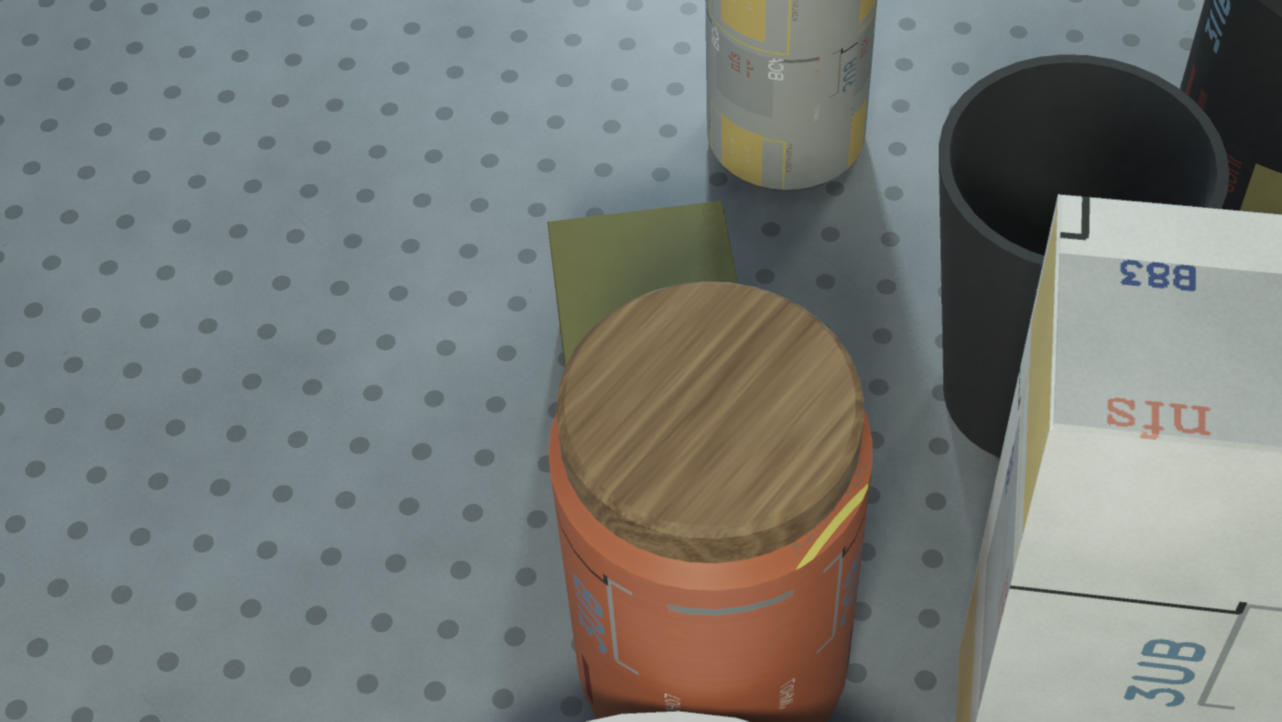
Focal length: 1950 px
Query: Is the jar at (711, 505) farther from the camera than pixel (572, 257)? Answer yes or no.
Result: No.
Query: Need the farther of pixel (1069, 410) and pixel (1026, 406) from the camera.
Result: pixel (1026, 406)
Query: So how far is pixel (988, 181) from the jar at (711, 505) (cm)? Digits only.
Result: 17.2
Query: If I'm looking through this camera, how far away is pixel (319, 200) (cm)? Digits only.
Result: 64.8
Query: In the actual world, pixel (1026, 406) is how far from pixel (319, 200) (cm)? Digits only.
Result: 31.0
